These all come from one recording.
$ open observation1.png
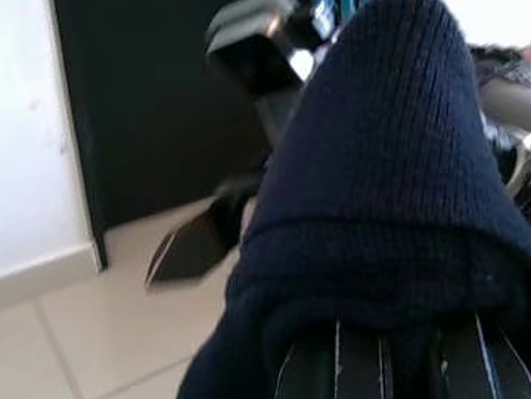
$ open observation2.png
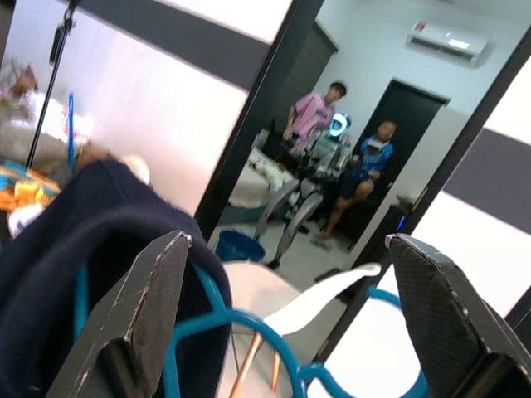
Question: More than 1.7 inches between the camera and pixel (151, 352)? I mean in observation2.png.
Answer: yep

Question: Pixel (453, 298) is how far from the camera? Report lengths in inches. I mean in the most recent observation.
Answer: 2.9 inches

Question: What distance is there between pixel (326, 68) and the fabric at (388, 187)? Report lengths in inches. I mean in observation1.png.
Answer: 1.1 inches

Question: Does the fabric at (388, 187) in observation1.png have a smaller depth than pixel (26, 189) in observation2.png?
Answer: yep

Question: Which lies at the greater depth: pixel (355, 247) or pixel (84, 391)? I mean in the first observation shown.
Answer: pixel (84, 391)

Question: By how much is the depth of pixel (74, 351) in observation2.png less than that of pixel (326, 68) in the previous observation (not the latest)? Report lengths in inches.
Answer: 1.3 inches

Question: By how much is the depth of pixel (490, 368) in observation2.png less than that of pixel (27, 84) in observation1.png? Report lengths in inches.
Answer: 46.6 inches

